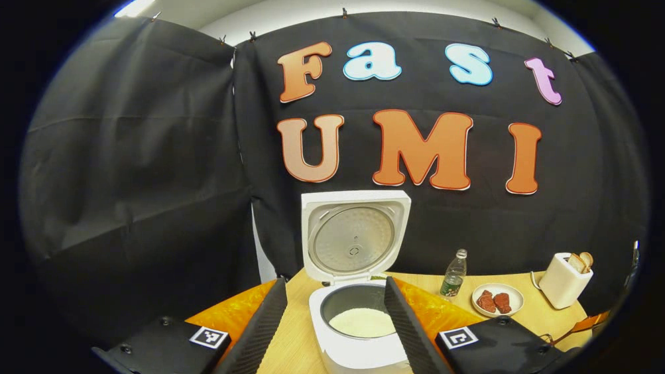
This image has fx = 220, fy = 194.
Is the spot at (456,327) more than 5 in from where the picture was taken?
nope

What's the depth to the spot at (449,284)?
49.8 cm

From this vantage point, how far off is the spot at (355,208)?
42.0 cm

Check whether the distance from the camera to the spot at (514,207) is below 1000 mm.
yep

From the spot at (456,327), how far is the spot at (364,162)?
76.9 cm

